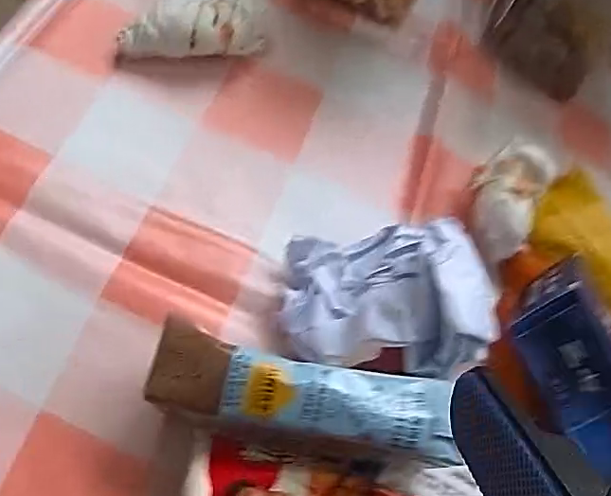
distance camera to the pale blue milk carton @ (305, 405) - 19.4 cm
point (279, 16) z distance from camera - 35.6 cm
the tabletop @ (78, 178) or point (533, 216) farther away - Point (533, 216)
